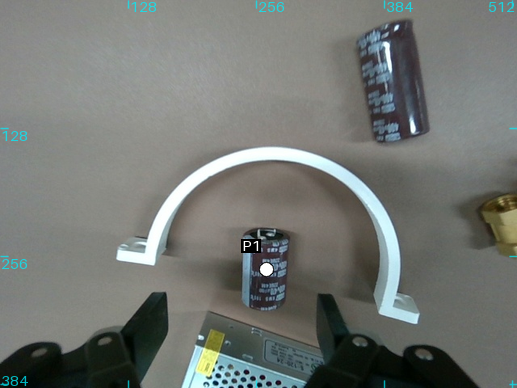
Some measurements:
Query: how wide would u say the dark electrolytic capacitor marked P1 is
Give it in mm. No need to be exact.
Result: 28
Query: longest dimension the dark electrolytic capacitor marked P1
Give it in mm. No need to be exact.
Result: 52
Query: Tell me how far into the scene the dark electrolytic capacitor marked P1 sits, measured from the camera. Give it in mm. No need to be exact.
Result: 192
